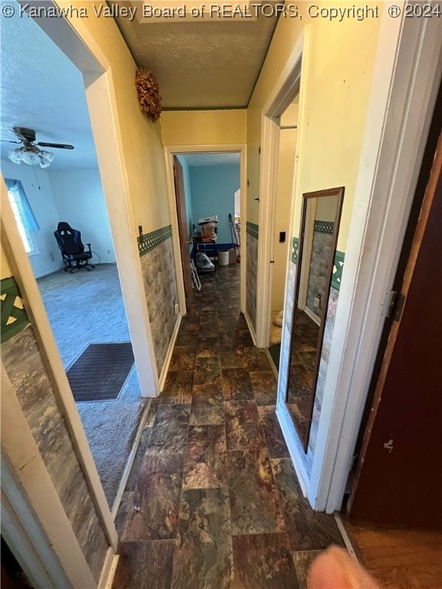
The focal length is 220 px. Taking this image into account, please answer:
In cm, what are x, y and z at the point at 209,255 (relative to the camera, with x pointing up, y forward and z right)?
(104, 586, -31)

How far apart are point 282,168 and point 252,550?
3.09m

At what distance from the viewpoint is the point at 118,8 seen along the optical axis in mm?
1160

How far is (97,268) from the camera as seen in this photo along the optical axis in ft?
19.9

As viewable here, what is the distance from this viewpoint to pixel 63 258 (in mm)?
5879

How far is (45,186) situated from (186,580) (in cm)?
757

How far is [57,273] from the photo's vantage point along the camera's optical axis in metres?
5.80

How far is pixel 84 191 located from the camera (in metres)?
6.00

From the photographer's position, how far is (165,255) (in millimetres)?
2326

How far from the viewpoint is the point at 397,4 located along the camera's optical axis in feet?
1.67

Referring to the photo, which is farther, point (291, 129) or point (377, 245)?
point (291, 129)

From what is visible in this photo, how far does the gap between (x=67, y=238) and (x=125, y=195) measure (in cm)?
547

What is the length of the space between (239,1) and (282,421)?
95.8 inches

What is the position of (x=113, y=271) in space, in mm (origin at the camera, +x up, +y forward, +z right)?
(560, 5539, -2649)

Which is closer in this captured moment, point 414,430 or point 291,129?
point 414,430

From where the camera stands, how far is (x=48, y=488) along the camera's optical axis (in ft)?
2.01

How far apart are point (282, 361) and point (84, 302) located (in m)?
3.50

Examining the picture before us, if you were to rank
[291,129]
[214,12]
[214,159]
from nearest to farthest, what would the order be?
[214,12] < [291,129] < [214,159]

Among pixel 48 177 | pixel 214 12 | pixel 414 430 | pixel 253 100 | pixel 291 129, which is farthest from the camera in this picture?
pixel 48 177

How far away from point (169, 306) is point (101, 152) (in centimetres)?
150

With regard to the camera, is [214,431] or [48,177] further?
[48,177]

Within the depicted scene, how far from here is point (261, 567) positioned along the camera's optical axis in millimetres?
928

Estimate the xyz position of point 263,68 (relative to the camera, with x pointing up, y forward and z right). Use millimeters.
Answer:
(1690, 1674, 318)
